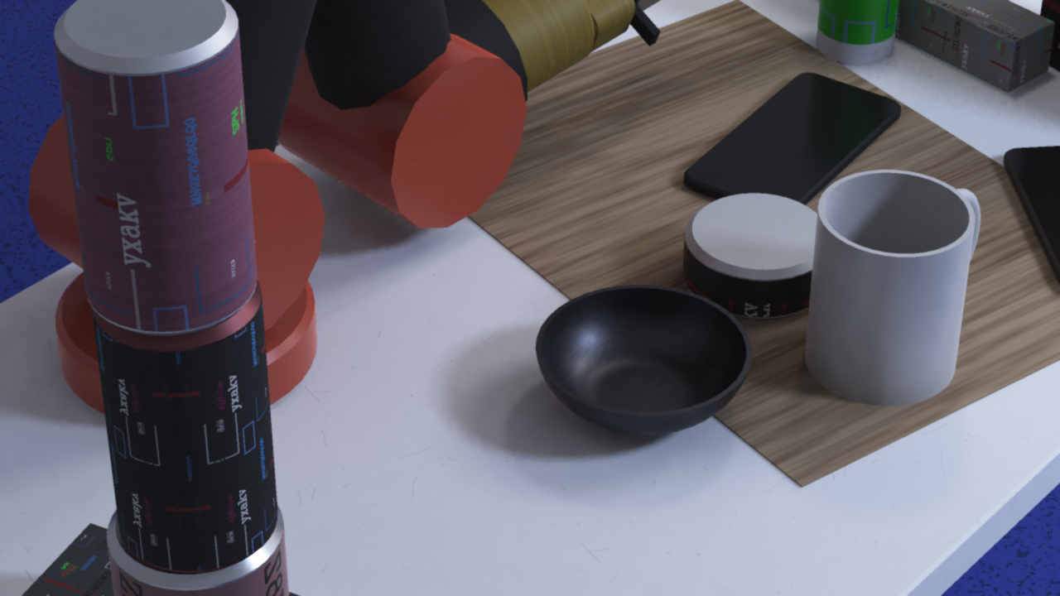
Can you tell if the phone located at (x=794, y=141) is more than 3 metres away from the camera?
nope
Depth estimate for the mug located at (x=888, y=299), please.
1.29 metres
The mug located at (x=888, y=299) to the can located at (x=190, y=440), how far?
0.46 metres
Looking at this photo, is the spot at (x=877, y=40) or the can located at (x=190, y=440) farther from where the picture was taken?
the spot at (x=877, y=40)
